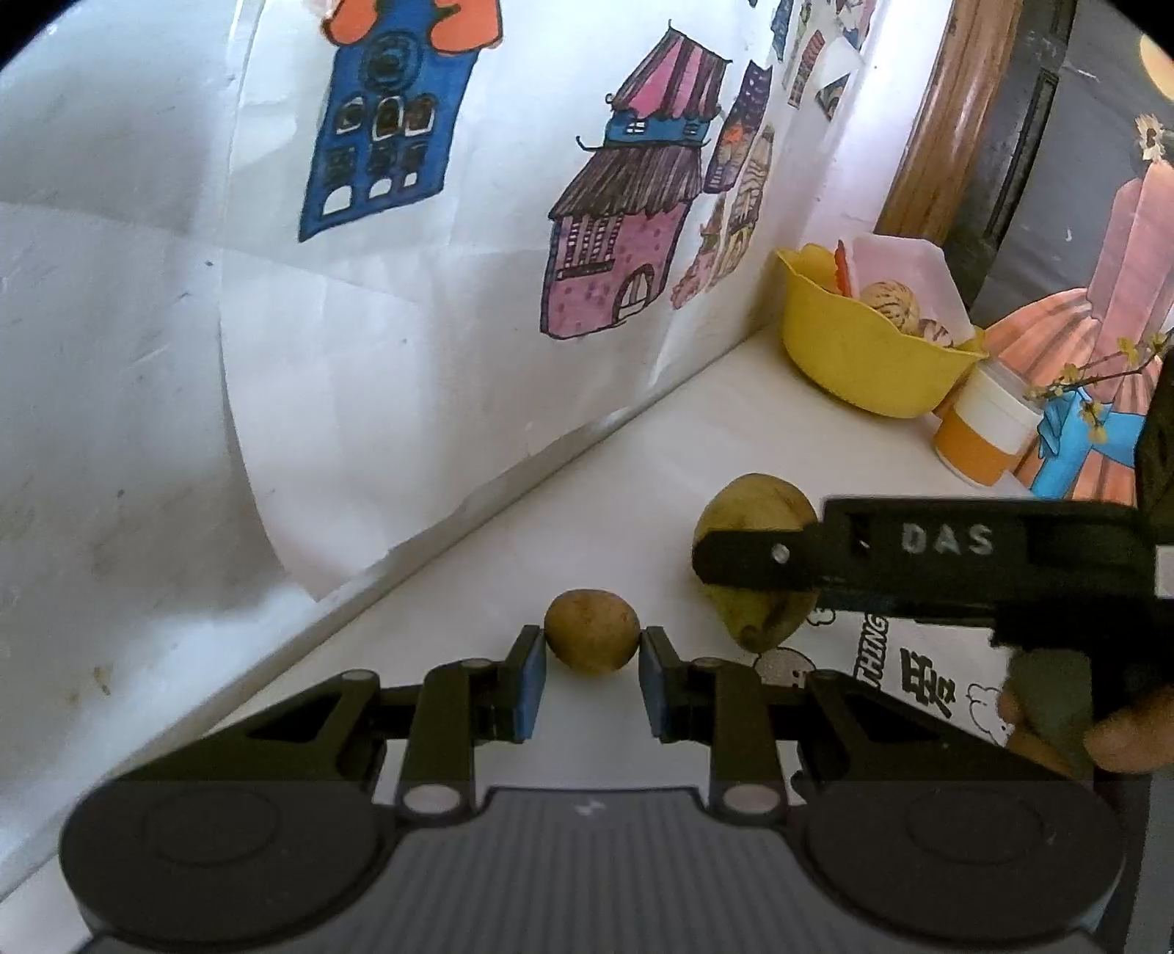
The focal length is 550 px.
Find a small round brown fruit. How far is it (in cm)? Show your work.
Position in the image: (591, 632)
Endpoints: (581, 673), (600, 590)
Size in the image = sqrt((600 - 581)**2 + (673 - 590)**2) = 85 px
Actual size ~ 2.5 cm
Distance = focal length * actual size / size in the image = 550 * 2.5 / 85 = 16.2 cm
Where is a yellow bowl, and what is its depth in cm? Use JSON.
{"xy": [866, 353], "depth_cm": 37.9}
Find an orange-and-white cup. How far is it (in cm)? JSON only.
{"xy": [987, 426], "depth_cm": 38.0}
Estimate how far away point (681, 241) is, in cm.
19.7
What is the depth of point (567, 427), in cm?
20.6
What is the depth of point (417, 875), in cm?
4.5
